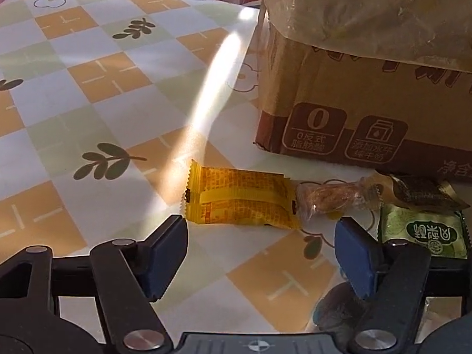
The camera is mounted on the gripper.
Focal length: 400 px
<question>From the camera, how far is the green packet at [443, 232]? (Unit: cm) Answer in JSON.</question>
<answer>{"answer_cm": 23.1}</answer>
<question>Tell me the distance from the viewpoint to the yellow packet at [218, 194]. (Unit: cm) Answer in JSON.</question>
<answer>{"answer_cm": 23.0}</answer>
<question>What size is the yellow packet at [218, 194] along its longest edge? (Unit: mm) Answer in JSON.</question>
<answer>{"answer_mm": 68}</answer>
